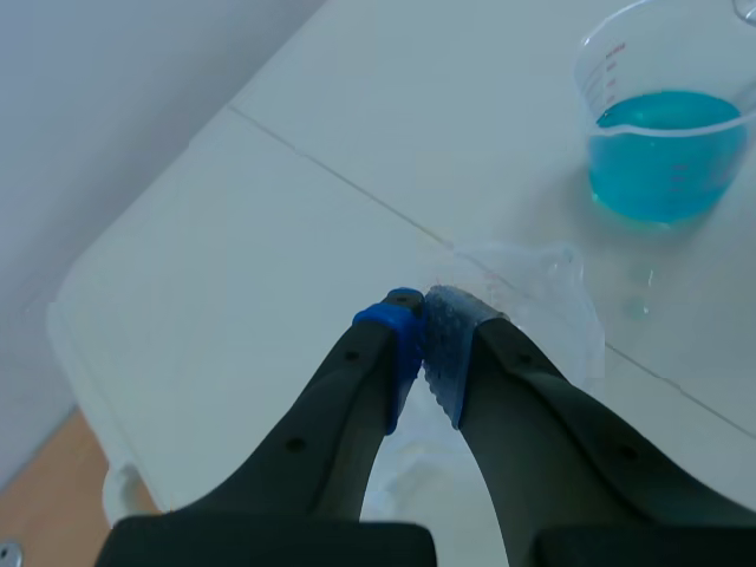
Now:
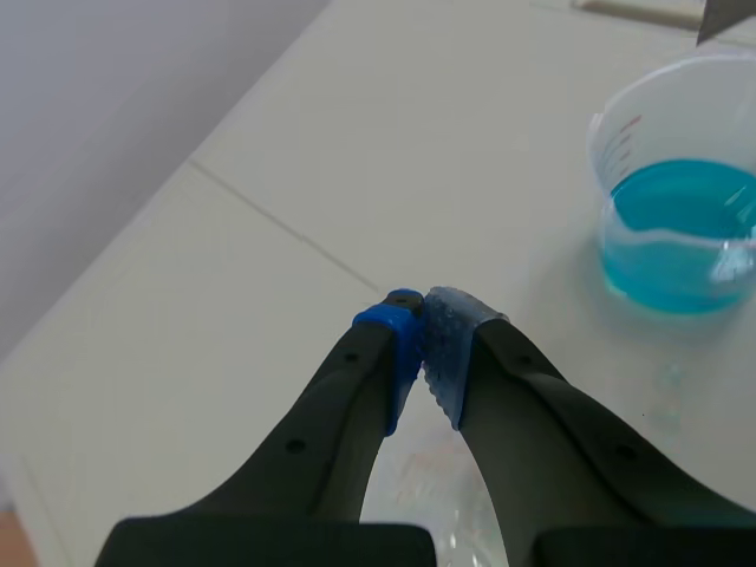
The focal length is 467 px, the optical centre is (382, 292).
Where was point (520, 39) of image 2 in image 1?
out of view
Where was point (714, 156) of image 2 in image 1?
[692, 83]
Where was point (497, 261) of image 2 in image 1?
[499, 188]
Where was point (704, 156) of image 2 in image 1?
[684, 83]
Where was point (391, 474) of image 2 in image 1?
hidden
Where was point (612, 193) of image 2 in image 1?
[600, 117]
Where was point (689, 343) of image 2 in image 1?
[666, 247]
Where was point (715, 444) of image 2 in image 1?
[683, 329]
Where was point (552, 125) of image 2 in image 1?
[552, 70]
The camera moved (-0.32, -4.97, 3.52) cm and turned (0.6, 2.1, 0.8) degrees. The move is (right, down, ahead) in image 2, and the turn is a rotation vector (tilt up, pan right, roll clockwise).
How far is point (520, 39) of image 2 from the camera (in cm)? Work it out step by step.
Match in image 1: out of view, so can't triangulate
Depth by eye: about 35.5 cm
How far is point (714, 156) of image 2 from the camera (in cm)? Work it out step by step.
Match in image 1: (692, 83)
Lens distortion: small
Corrected for the turn = (692, 83) rotated by (-0.6, -2.1, -0.8) degrees = (664, 89)
Disparity in y = 89 - 156 = -67 px
Pixels from centre = 89 - 292 = -203 px
Depth = (focal length * move down - pixels from centre * move ahead) / disparity = (467 * (-4.97) - (-203) * 3.52) / (-67) = (-2320.99 - (-714.56)) / (-67) = -1606.43 / (-67) = 24.0 cm
